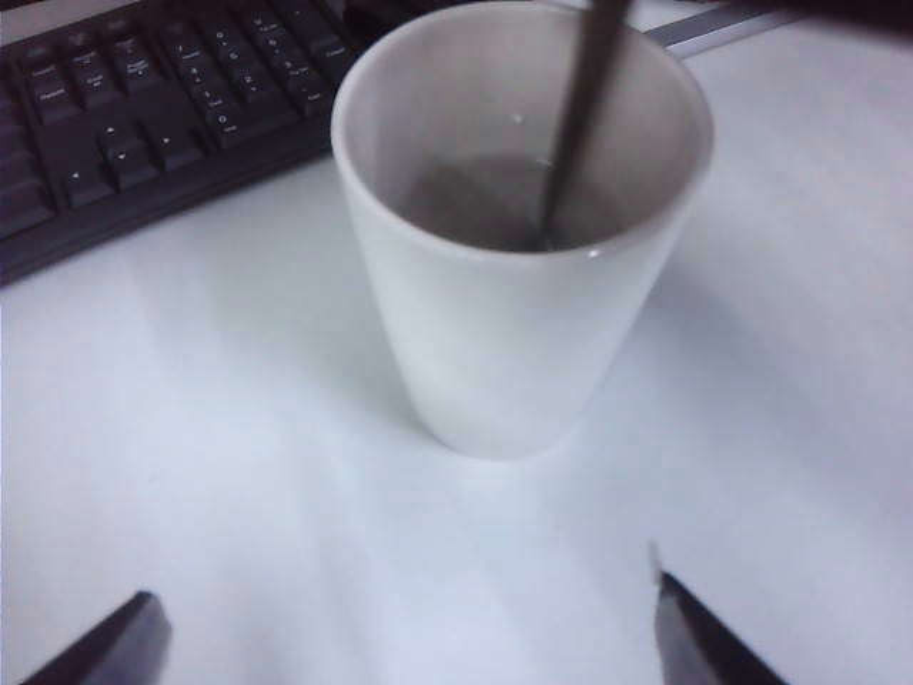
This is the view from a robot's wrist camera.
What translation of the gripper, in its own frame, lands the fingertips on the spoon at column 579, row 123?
right 37 mm, up 48 mm and forward 108 mm

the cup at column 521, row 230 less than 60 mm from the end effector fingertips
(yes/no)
no

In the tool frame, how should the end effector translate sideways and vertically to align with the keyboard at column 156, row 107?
left 127 mm and up 33 mm

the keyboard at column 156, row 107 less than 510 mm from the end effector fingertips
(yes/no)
yes

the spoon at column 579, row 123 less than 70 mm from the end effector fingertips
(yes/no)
no

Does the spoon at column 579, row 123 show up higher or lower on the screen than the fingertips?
higher

